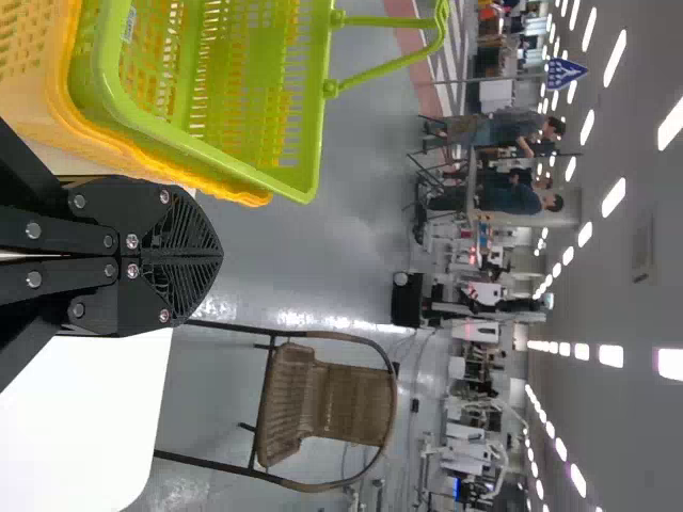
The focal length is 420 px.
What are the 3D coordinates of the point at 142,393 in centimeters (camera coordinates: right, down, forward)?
(-27.8, 19.1, 57.0)

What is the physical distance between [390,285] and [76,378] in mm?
4040

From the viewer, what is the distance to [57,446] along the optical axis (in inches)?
18.16

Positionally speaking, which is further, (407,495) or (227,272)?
(407,495)

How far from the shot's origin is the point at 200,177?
0.364 meters

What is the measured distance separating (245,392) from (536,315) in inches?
123.99

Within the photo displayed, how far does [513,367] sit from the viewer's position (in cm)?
815.2

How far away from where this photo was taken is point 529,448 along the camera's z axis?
303.29 inches

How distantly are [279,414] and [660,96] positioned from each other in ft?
17.616

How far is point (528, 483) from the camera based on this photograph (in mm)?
7662

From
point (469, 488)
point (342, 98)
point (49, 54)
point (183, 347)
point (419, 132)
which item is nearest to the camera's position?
point (49, 54)

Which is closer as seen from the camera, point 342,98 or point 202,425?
point 202,425

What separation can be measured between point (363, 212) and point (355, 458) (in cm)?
213.0

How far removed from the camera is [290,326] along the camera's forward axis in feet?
7.935

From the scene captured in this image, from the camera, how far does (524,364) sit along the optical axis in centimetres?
814.4

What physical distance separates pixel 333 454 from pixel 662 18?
19.217 feet

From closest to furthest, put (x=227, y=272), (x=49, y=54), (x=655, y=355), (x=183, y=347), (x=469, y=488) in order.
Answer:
1. (x=49, y=54)
2. (x=183, y=347)
3. (x=227, y=272)
4. (x=655, y=355)
5. (x=469, y=488)

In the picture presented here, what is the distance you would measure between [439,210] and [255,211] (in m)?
4.046

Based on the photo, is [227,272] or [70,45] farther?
[227,272]

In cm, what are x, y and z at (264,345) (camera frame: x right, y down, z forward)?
(-42.1, 47.1, 215.6)

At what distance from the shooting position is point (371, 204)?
3725 millimetres

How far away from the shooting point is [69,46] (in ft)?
0.839

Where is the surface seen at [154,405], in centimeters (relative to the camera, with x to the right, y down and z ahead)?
(-27.1, 21.6, 58.9)
